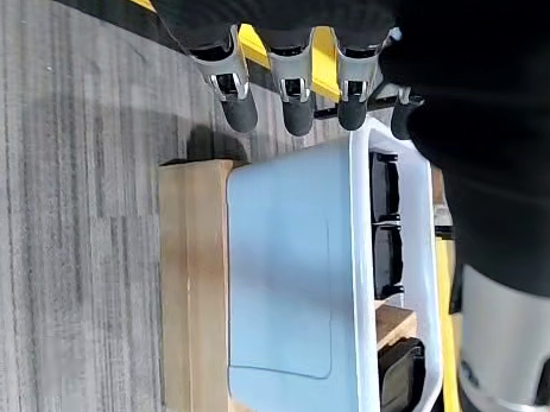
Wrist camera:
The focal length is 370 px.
- Which would the camera see as farther away: the spot at 370,304 or the spot at 276,135?
- the spot at 276,135
- From this vantage point, how far off is the spot at 115,93?
- about 69.5 centimeters
- what is distance between the spot at 115,93 and the spot at 36,40
- about 13.0 centimeters
